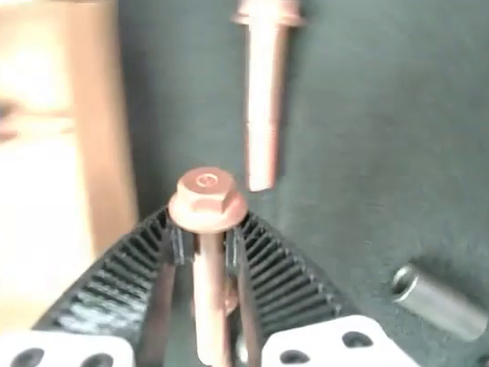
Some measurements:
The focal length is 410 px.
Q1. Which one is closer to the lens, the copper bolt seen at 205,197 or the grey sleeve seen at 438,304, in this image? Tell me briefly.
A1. The closer one is the copper bolt.

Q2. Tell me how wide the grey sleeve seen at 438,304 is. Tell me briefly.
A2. Just about 0.017 m.

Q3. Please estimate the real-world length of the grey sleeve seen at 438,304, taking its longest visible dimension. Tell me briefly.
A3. I make the grey sleeve seen at 438,304 about 0.043 m.

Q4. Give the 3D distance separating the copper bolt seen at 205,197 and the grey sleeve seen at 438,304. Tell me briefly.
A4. Looks like 0.118 m.

